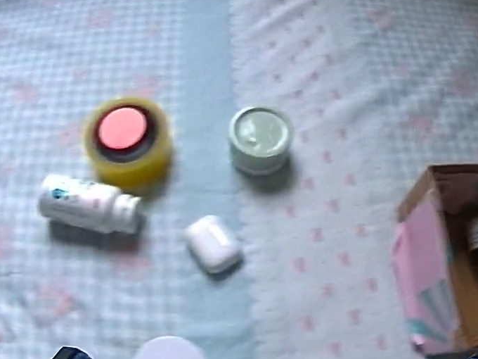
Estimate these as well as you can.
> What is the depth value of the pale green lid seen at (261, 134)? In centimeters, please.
45.2 centimeters.
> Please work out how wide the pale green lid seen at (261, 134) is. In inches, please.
2.6 inches.
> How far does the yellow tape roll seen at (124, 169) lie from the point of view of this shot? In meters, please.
0.426 meters.
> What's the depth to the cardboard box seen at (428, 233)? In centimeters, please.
37.7 centimeters.
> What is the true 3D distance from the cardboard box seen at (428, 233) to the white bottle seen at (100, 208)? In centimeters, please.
31.8 centimeters.
